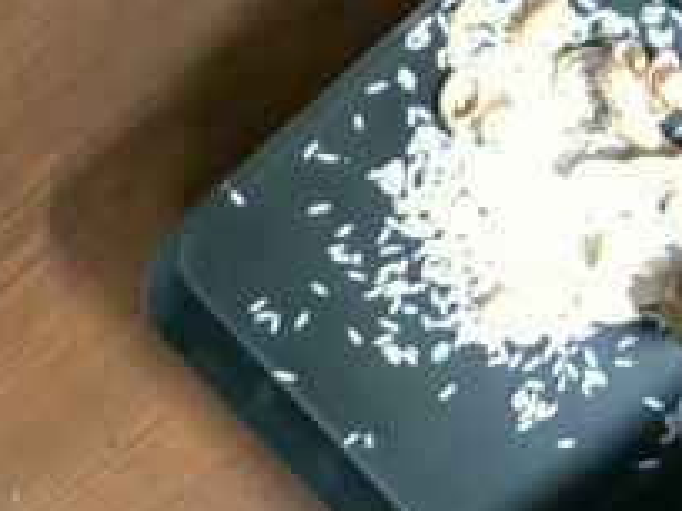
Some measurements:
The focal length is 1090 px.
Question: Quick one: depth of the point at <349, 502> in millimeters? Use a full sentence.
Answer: Relative to the camera, the point at <349, 502> sits at a depth of 383 millimetres.

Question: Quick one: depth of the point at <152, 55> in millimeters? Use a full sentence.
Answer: Relative to the camera, the point at <152, 55> sits at a depth of 361 millimetres.

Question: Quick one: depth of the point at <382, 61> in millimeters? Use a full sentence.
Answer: Relative to the camera, the point at <382, 61> sits at a depth of 365 millimetres.

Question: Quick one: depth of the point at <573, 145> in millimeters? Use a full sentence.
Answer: Relative to the camera, the point at <573, 145> sits at a depth of 376 millimetres.

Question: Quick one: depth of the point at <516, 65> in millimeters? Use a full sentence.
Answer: Relative to the camera, the point at <516, 65> sits at a depth of 368 millimetres.

